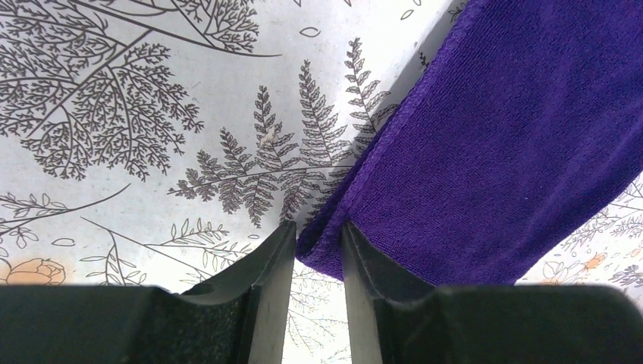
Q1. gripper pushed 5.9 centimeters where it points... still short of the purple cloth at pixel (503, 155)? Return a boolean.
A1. false

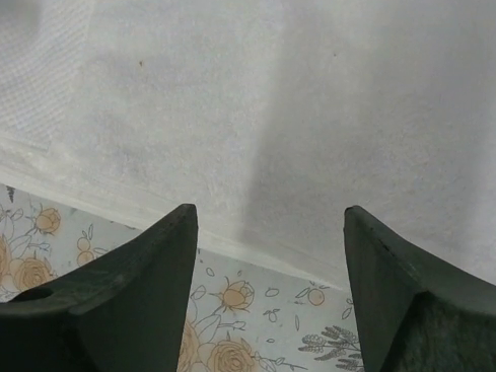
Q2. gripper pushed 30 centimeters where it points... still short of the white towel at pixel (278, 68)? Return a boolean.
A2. false

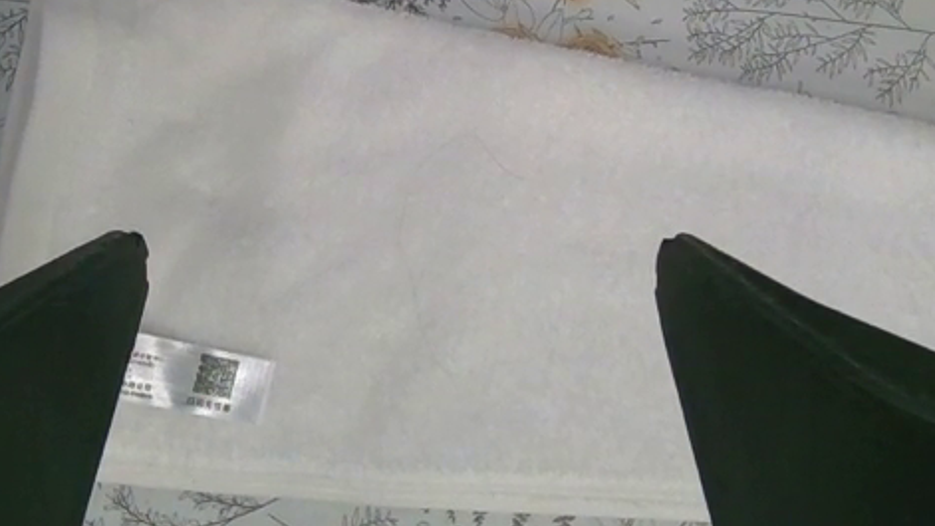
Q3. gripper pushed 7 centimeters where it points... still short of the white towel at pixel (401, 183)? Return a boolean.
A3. true

